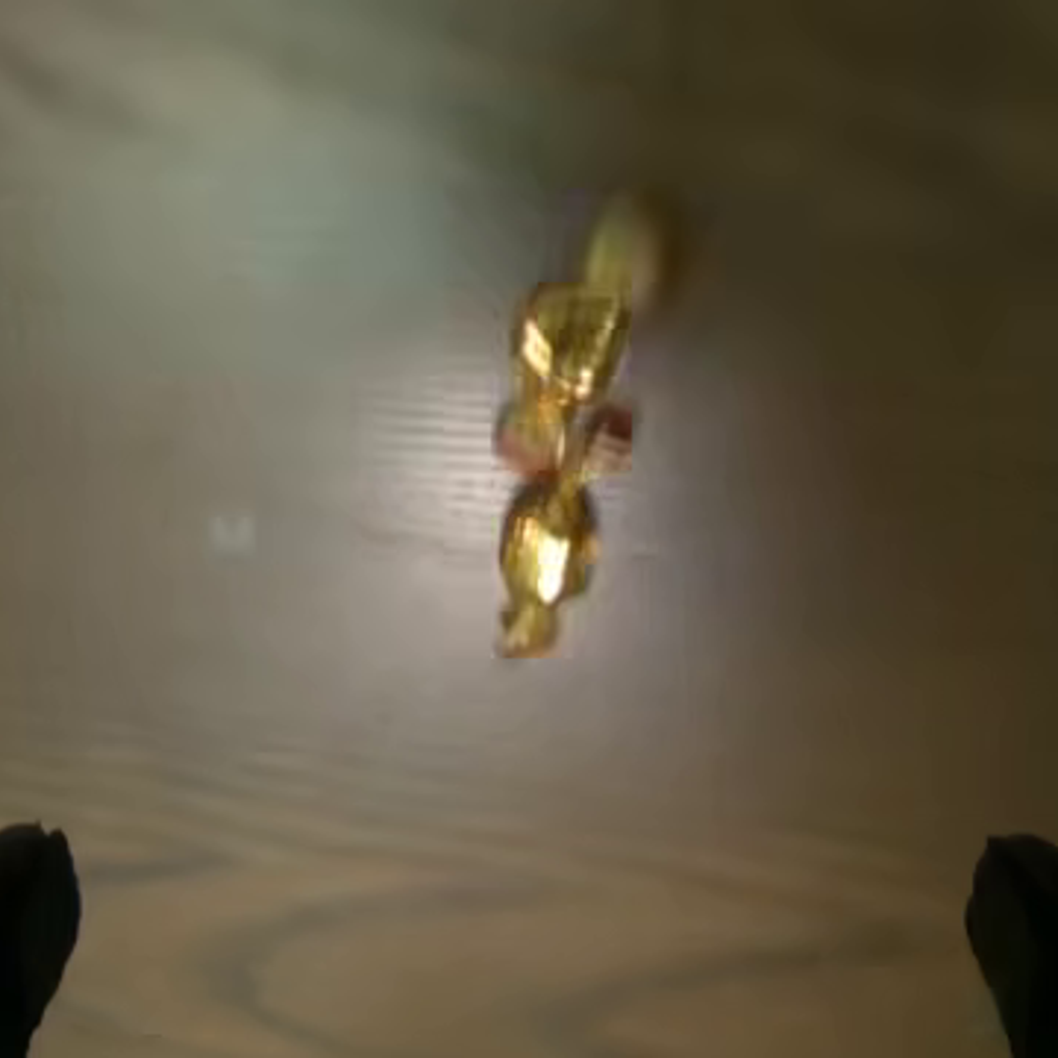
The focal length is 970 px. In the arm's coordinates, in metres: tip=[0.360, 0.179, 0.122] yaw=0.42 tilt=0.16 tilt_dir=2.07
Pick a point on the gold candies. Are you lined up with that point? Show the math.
Gold candies: pixel (553, 442)
Going straight down, the gripper lands at: (549, 486)
Gap right in the picture ≈ 0.001 m
Gap up in the picture ≈ 0.009 m
Picture right, in the arm's axes = (cos(yaw), sin(yaw)) = (cos(0.42), sin(0.42)) = (0.913, 0.408)
Picture up, in the arm's axes = (-sin(yaw), cos(yaw)) = (-0.408, 0.913)
Move = gap right · picture right + gap up · picture up = 0.001 · (0.913, 0.408) + 0.009 · (-0.408, 0.913) = (-0.003, 0.009) m
Goal = tip + move = (0.360, 0.179) + (-0.003, 0.009) = (0.357, 0.188) m
Distance to move = √((-0.003)² + 0.009²) = 0.009 m
Lined up (within 0.02 m)? 0.009 < 0.02, so yes
